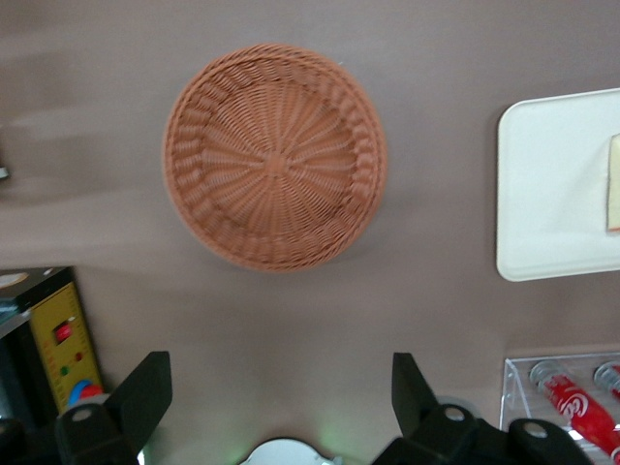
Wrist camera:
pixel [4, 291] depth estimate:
0.516 metres
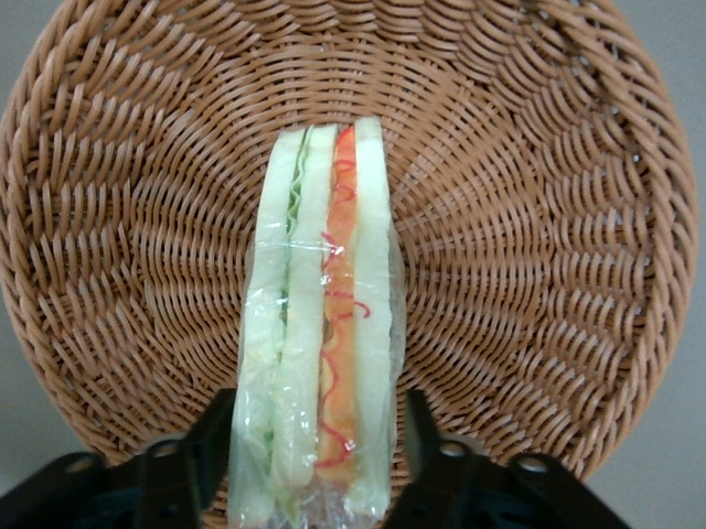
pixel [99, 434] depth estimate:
0.210 metres
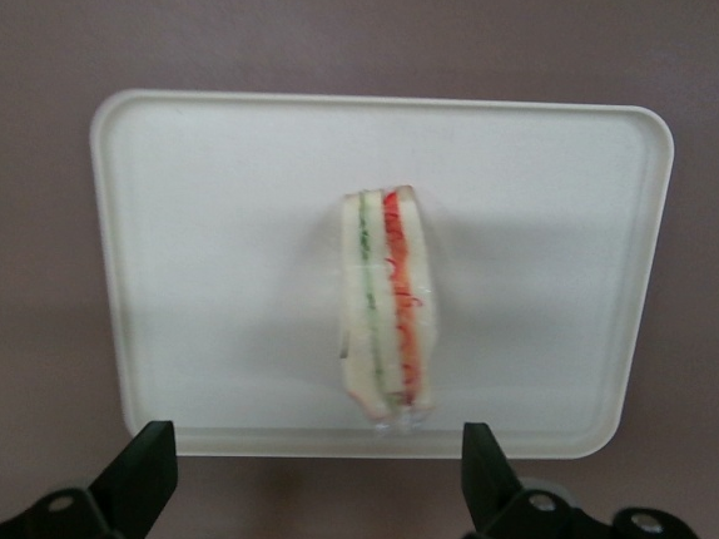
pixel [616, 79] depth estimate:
0.312 metres
